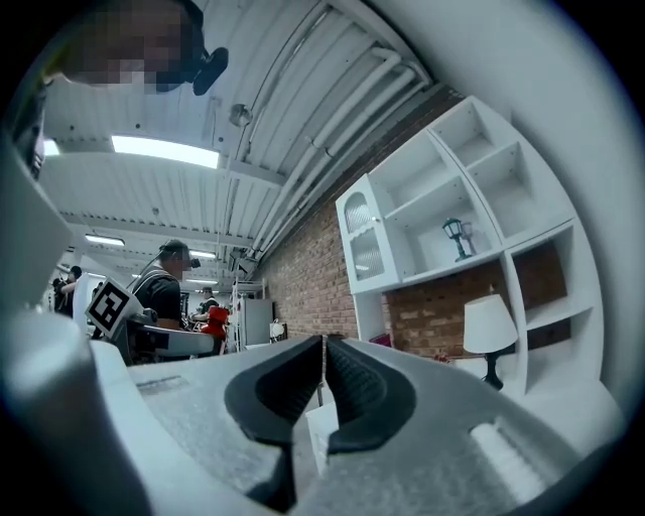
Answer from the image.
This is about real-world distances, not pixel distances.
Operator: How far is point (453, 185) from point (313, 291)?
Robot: approx 157.5 centimeters
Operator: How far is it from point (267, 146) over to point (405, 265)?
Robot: That's roughly 188.7 centimeters.
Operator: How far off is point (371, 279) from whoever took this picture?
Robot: Somewhere near 72.6 centimeters.
